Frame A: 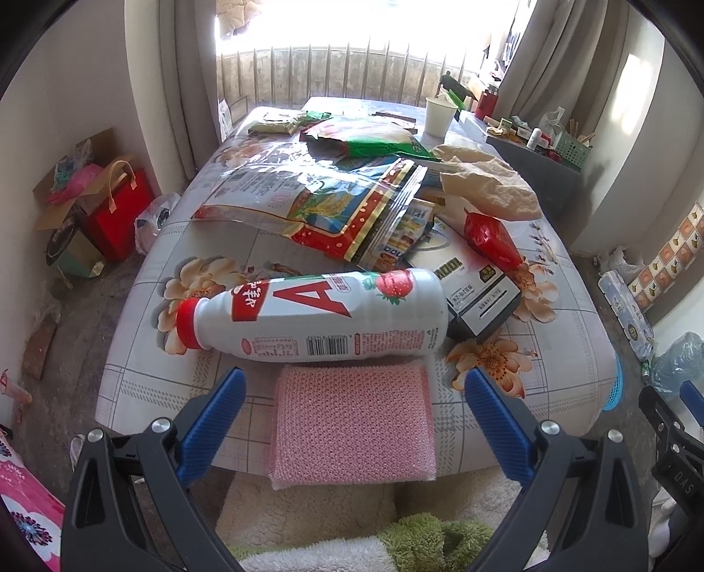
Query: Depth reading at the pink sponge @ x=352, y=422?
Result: Around 156 millimetres.
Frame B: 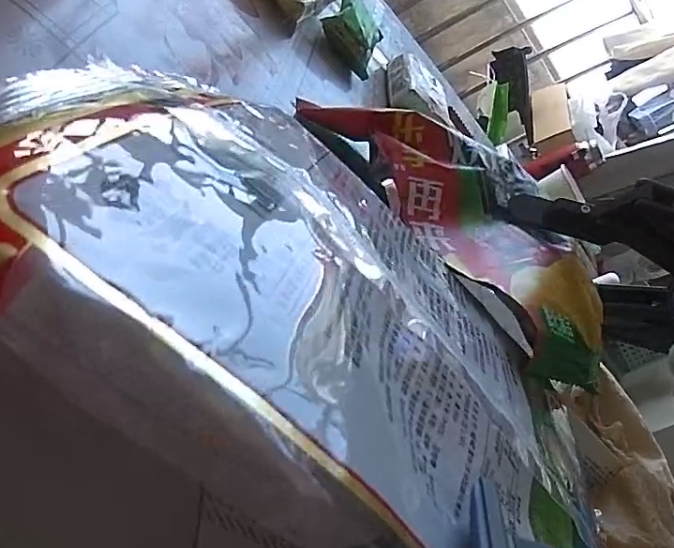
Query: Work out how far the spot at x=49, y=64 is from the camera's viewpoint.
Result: Around 172 millimetres.
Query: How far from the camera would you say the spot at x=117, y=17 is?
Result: Around 213 millimetres.
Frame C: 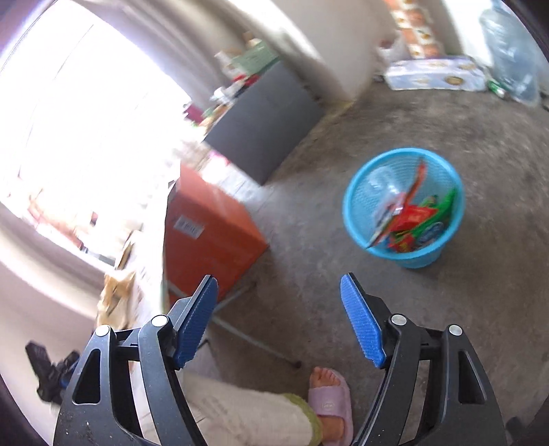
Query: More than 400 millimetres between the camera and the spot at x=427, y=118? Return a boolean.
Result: True
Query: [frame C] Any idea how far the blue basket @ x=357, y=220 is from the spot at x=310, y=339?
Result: Around 384 millimetres.
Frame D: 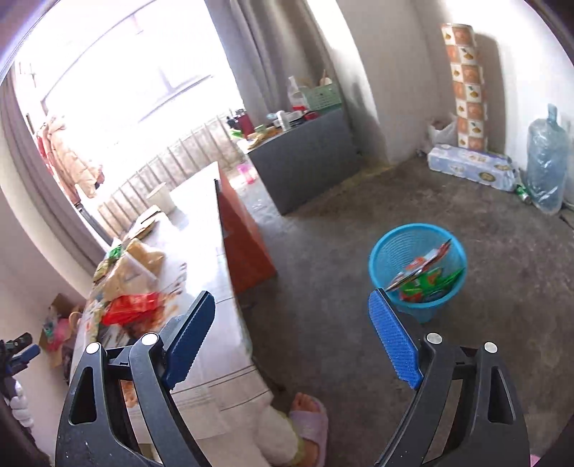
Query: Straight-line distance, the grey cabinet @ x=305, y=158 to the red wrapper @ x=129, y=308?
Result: Around 999 millimetres.
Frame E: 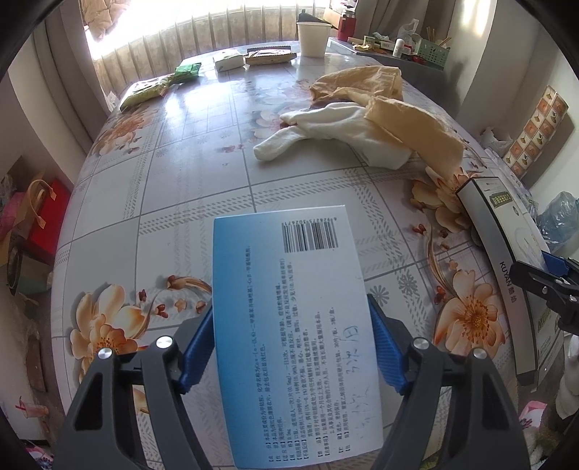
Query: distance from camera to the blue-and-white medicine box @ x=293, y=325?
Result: Around 90 millimetres.
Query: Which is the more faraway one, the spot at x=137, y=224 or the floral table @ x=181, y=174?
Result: The floral table @ x=181, y=174.
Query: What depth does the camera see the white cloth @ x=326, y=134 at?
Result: Around 181 millimetres.
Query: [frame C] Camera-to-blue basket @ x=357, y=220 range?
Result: Around 424 millimetres.
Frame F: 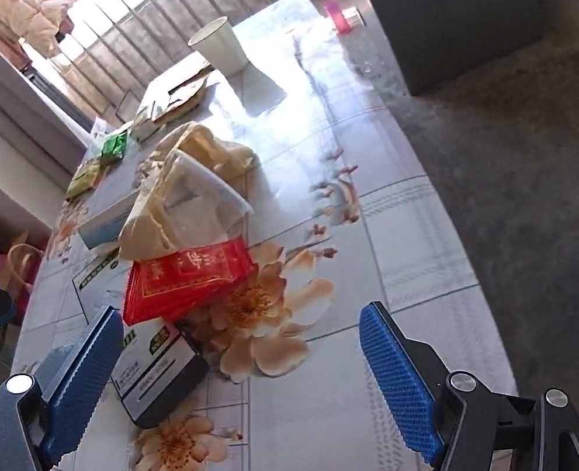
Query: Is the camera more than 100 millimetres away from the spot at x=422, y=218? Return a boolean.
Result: True
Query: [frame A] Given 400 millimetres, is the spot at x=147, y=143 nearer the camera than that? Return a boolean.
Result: False
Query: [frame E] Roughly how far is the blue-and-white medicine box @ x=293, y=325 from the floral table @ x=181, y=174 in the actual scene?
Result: Around 168 millimetres.
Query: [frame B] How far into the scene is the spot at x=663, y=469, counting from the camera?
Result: Around 315 millimetres.
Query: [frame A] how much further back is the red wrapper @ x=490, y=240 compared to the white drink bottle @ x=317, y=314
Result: Around 69 millimetres.
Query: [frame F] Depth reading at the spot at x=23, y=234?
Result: Around 1128 millimetres.
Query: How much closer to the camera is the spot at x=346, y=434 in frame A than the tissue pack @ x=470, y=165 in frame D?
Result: 623 millimetres.
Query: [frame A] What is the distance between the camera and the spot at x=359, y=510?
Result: Around 192 millimetres.
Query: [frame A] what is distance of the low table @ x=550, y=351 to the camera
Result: Around 224 millimetres.
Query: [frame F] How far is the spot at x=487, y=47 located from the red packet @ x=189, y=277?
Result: Around 1075 millimetres.
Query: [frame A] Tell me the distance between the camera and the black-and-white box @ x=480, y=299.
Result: Around 221 millimetres.
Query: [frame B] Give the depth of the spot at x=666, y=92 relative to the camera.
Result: Around 1601 millimetres.
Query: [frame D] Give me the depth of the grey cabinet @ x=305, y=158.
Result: Around 1066 millimetres.
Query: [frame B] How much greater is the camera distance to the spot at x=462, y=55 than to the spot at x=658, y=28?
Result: Around 404 millimetres.
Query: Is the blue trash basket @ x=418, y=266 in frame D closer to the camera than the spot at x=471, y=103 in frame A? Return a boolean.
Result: True
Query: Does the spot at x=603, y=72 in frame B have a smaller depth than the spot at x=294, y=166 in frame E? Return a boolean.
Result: False
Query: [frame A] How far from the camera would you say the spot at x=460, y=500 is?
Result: Around 183 millimetres.
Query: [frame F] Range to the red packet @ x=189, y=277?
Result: Around 250 millimetres.
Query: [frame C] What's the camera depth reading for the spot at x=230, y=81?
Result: Around 980 millimetres.
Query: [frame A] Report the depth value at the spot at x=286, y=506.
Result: Around 181 millimetres.
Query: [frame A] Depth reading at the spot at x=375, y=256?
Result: Around 207 millimetres.
